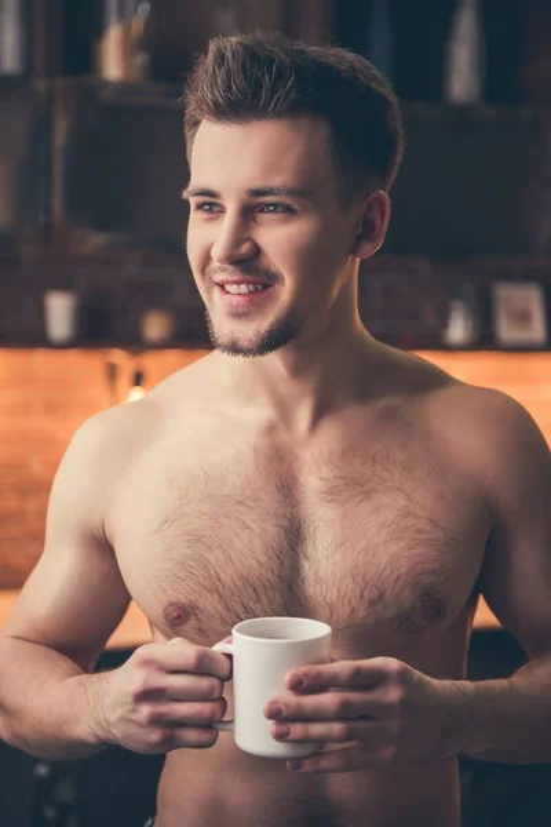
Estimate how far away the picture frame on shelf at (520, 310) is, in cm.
355.3
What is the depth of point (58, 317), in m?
3.168
